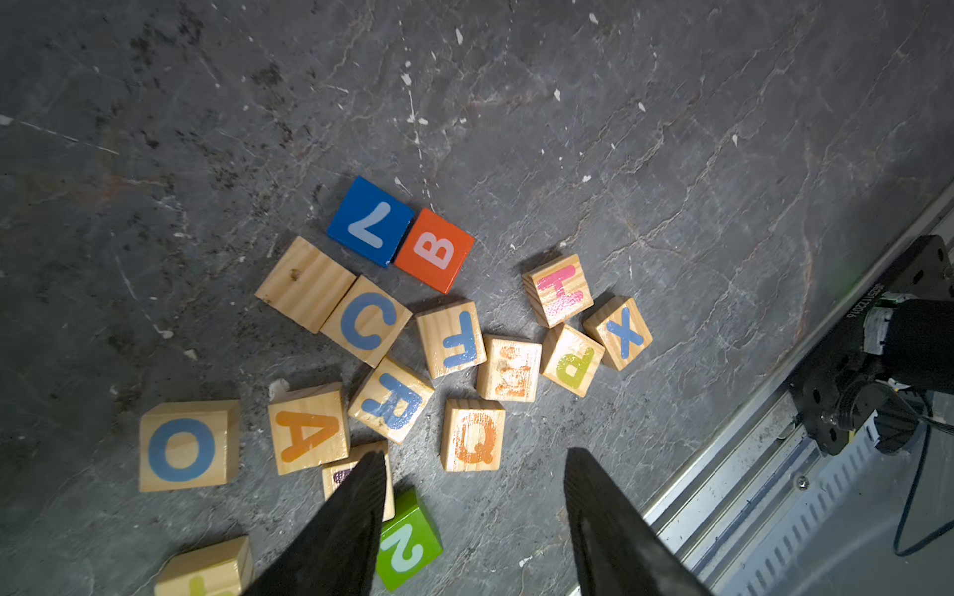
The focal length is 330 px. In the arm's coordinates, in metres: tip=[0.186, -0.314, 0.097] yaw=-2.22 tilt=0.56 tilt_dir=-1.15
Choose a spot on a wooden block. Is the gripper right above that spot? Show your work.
Wooden block: pixel (554, 284)
Going straight down, the gripper lands at: (434, 396)
Offset right in the image ≈ 0.064 m
Offset up in the image ≈ 0.052 m
Image right, in the arm's axes = (cos(yaw), sin(yaw)) = (cos(-2.22), sin(-2.22)) = (-0.605, -0.797)
Image up, in the arm's axes = (-sin(yaw), cos(yaw)) = (0.797, -0.605)
Move = offset right * image right + offset up * image up = 0.064 * (-0.605, -0.797) + 0.052 * (0.797, -0.605) = (0.003, -0.082) m
New position = tip + move = (0.186, -0.314) + (0.003, -0.082) = (0.189, -0.396) m
Length of the move = sqrt(0.003^2 + (-0.082)^2) = 0.082 m
Lined up (within 0.02 m)? 0.082 >= 0.02, so no
